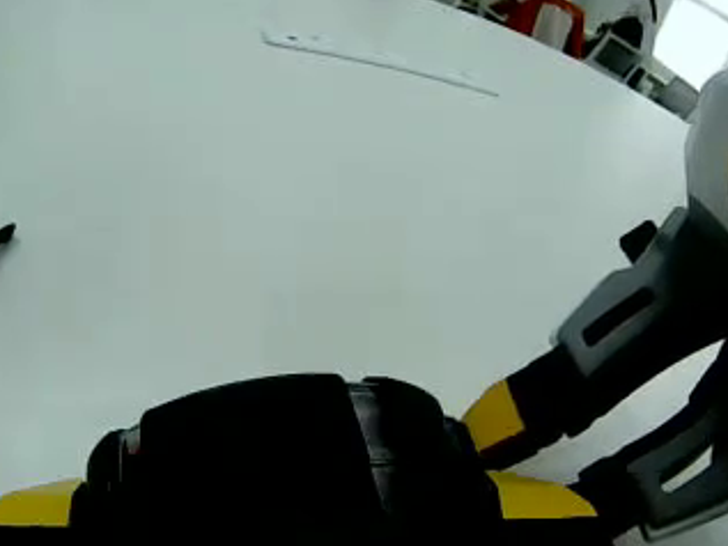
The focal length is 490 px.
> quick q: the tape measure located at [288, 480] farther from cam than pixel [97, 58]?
No.
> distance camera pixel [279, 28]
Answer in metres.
0.447 metres.
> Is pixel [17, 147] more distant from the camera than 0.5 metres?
No.
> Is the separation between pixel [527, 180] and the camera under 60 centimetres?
Yes.
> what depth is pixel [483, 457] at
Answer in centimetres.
15.4 centimetres.
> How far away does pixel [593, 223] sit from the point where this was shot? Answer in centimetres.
36.4 centimetres.
